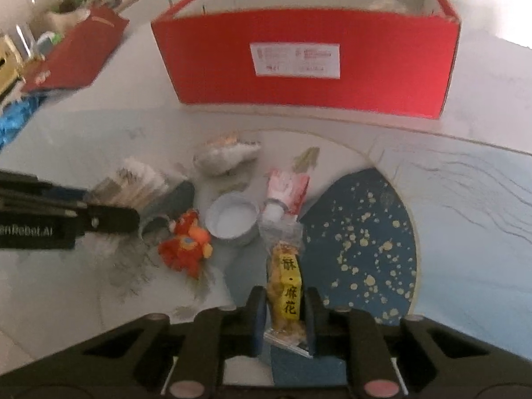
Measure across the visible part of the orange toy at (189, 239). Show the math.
Physical size ≈ 3.7 cm
Edges: (174, 269), (198, 224)
Size in pixels = √((198 - 174)² + (269 - 224)²) = 51 px
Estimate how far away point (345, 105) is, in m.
0.300
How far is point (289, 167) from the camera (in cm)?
27.0
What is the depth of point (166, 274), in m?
0.225
